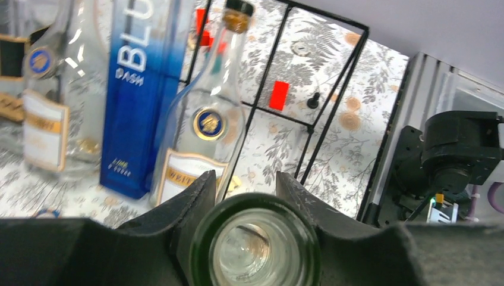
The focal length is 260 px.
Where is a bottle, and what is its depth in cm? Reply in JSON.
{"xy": [204, 136], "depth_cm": 24.5}
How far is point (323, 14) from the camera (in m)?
0.256
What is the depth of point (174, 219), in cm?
7.9
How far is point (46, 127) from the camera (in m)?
0.275
